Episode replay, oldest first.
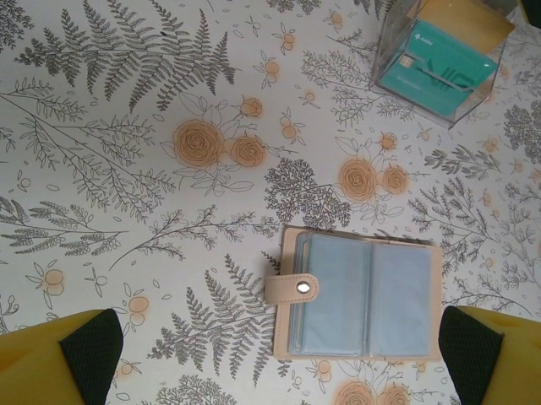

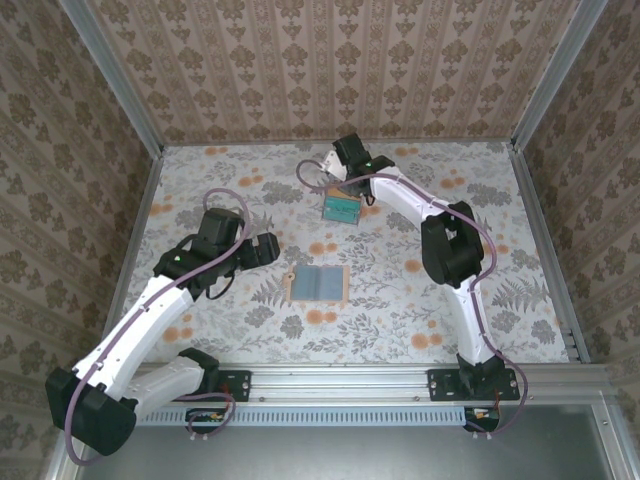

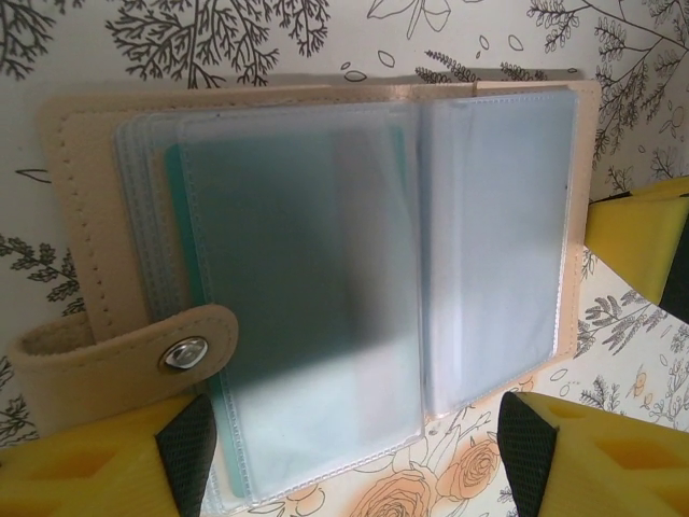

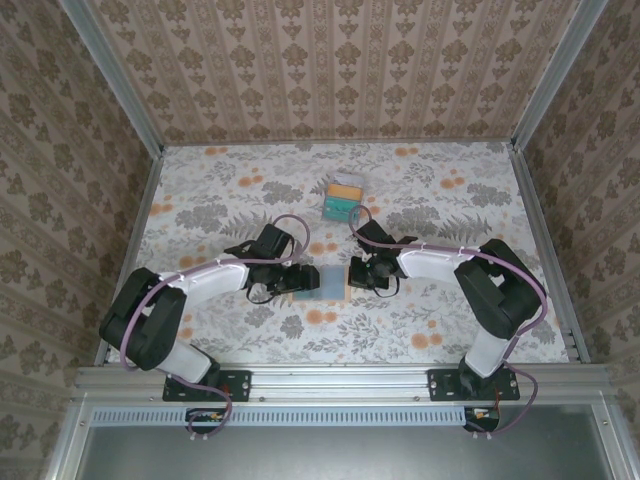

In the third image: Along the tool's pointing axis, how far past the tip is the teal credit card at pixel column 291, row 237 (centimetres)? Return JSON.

{"value_cm": 1.7}

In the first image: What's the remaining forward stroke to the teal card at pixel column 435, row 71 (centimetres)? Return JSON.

{"value_cm": 26.7}

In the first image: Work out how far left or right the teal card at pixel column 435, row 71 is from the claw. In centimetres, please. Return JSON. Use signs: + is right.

{"right_cm": 15.2}

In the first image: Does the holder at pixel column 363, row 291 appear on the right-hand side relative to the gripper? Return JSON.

{"value": true}

